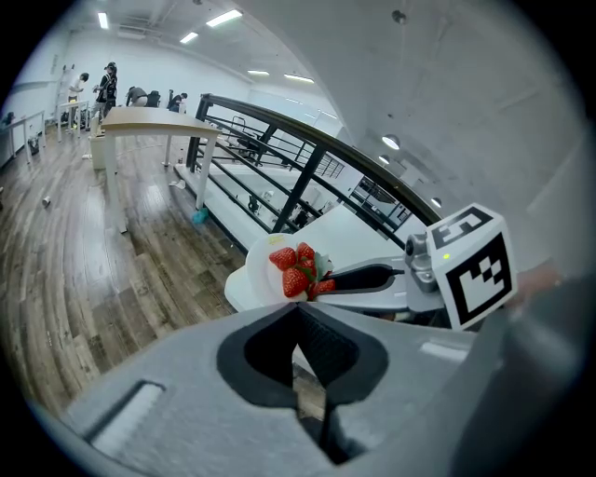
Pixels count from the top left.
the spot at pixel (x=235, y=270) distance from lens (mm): 986
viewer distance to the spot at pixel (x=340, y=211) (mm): 543
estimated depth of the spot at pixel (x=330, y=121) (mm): 4354
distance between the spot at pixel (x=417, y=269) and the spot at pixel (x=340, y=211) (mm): 454
